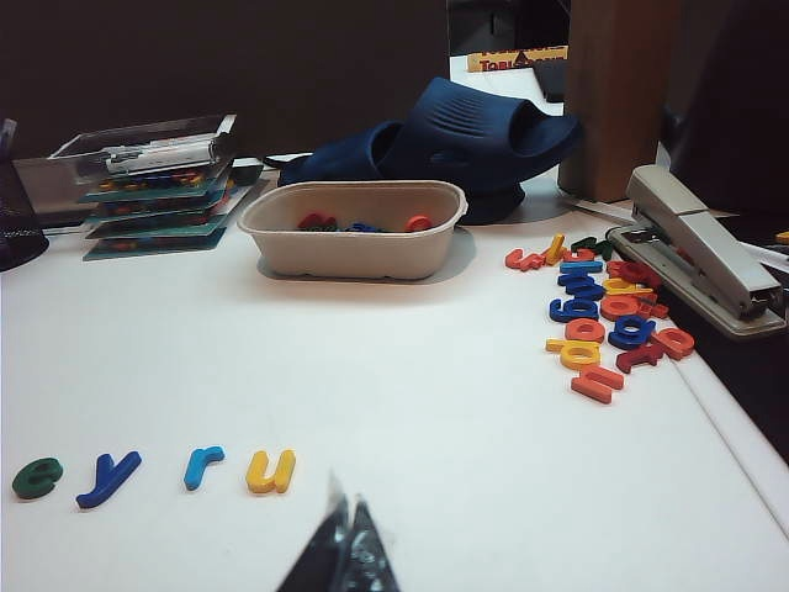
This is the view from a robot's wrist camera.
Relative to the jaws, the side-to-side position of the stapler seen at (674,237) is 197 millimetres to the right.
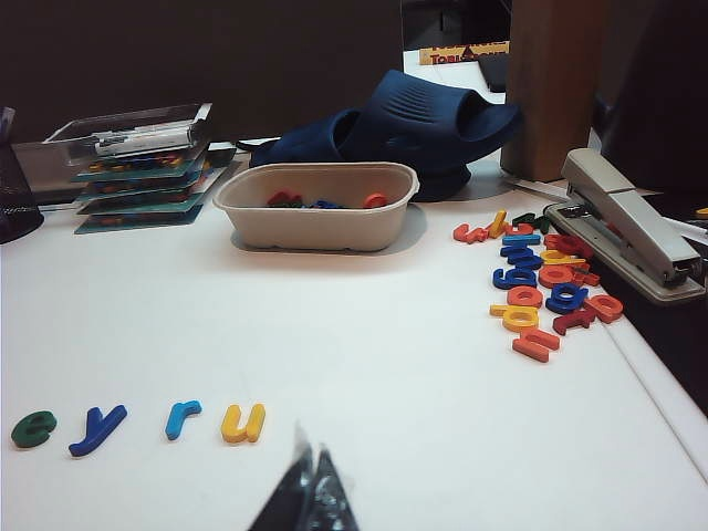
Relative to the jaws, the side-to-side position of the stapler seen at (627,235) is 204 millimetres to the right.
